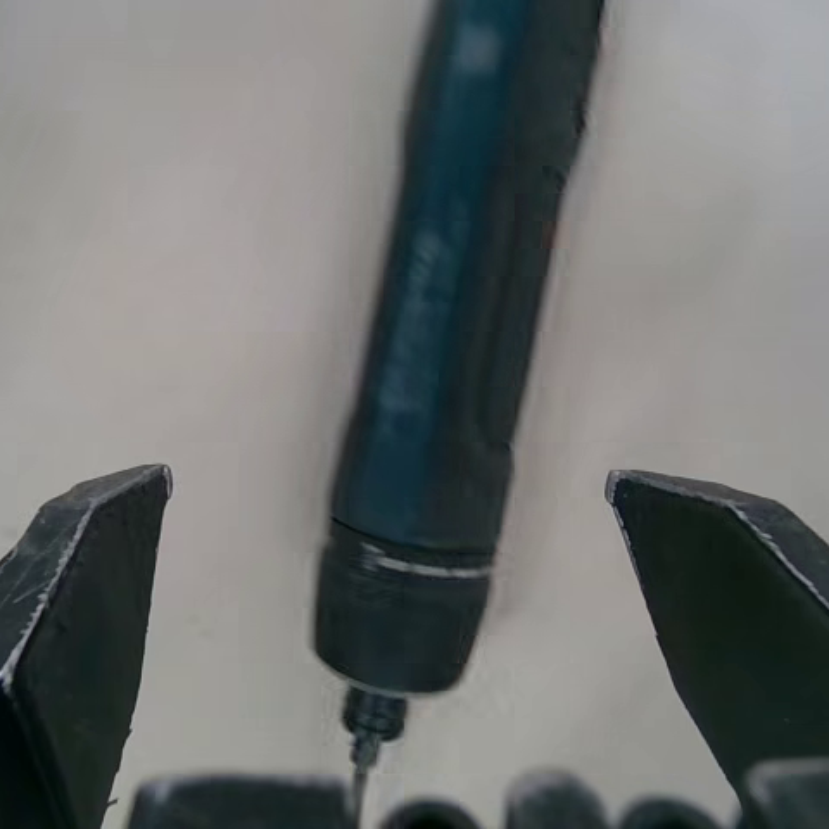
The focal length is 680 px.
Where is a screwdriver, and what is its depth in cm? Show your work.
Pixel: (496, 113)
Edge pixels: (360, 383), (517, 416)
Size in pixels = sqrt((517 - 360)^2 + (416 - 383)^2) = 160 px
Actual size: about 3.2 cm
Distance from the camera = focal length * actual size / size in pixels = 680 * 3.2 / 160 = 13.6 cm
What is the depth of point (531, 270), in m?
0.14
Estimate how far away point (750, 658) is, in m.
0.07
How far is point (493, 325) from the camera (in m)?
0.13
